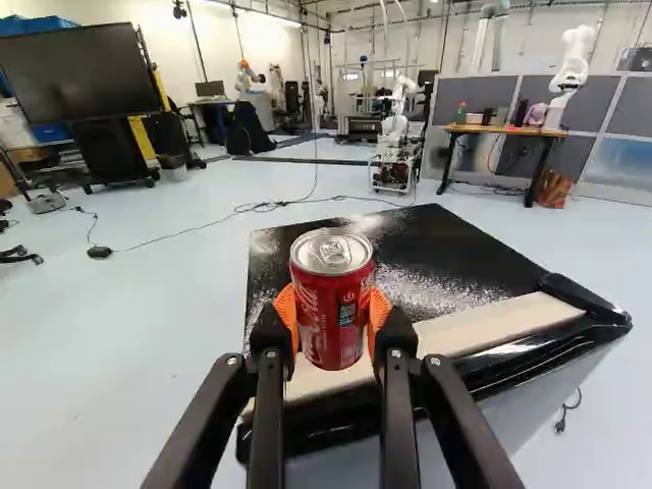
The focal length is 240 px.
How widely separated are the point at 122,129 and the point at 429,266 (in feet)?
13.877

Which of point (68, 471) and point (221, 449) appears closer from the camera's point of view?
point (221, 449)

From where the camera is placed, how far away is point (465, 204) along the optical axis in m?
2.671

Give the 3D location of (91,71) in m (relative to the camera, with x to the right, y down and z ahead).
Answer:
(-2.674, -2.021, 2.542)

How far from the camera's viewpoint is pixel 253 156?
5136mm

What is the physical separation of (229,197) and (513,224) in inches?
122.33

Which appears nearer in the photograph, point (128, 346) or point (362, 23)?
point (128, 346)

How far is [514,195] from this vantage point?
9.447 ft

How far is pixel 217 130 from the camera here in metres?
6.162

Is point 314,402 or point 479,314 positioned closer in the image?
point 314,402

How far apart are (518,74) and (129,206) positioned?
4.562m

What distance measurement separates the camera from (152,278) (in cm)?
170.2

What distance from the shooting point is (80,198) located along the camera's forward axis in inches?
129.16

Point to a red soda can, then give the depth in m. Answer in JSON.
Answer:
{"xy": [331, 280], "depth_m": 0.153}

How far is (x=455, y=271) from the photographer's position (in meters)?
0.405

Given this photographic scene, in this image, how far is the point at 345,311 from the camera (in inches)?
6.69

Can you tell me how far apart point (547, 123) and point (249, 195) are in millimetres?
3281

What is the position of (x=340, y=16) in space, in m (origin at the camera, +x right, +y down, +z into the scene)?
(0.133, -6.303, 6.298)
